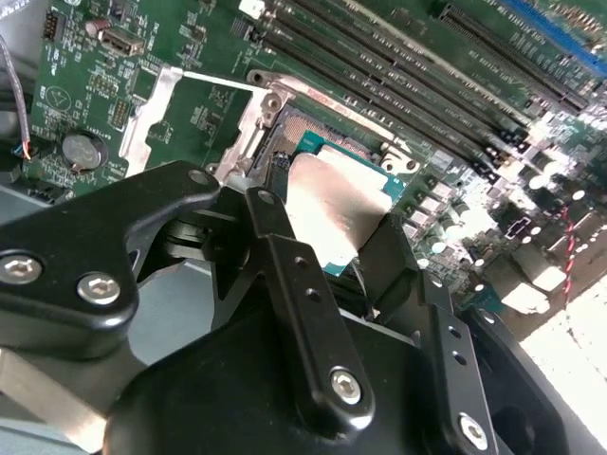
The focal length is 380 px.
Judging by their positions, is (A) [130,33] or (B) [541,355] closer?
(A) [130,33]

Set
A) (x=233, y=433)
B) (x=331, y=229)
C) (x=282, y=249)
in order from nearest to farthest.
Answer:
(x=233, y=433) < (x=282, y=249) < (x=331, y=229)

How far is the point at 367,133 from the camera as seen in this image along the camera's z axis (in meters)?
0.198

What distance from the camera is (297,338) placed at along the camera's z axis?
0.069 meters

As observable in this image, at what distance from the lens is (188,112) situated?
0.193 metres

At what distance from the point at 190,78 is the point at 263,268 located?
13.4 centimetres

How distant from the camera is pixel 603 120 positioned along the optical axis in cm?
19.5

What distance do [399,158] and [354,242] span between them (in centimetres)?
6.3

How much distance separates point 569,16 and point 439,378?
145 millimetres

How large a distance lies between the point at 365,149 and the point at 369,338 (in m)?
0.133

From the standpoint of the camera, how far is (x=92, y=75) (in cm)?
18.4

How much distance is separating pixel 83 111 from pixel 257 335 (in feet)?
0.586

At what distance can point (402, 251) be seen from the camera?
138 millimetres

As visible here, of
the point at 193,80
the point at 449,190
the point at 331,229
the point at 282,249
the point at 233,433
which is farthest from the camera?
the point at 449,190

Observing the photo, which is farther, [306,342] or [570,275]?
[570,275]

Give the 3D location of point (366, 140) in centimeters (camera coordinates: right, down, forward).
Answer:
(3.4, -4.4, 20.0)

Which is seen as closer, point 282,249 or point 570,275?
point 282,249

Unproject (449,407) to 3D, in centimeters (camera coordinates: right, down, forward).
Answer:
(2.8, 3.5, 7.2)

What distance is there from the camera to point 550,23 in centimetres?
16.1

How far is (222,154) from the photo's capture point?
0.675 ft

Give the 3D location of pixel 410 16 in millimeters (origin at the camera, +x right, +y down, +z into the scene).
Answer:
(49, -94, 169)

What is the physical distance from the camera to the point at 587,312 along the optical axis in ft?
0.671

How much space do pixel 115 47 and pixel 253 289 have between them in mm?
139
